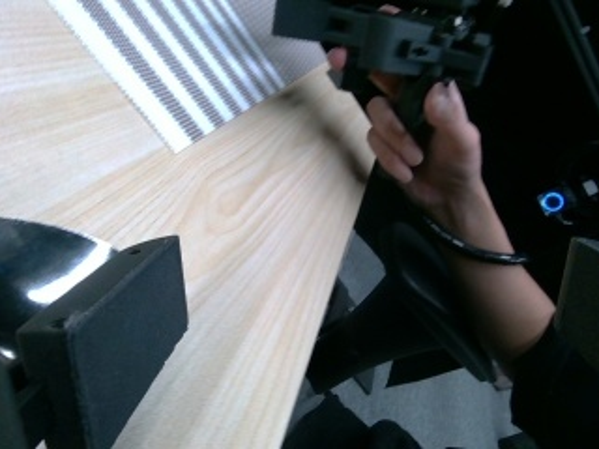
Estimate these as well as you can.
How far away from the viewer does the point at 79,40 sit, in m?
0.156
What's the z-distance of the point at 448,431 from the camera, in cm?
175.8
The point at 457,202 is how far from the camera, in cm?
32.0
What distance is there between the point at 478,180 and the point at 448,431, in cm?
182.4
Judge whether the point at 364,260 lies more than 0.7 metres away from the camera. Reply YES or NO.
YES
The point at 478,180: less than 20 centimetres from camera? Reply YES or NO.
NO
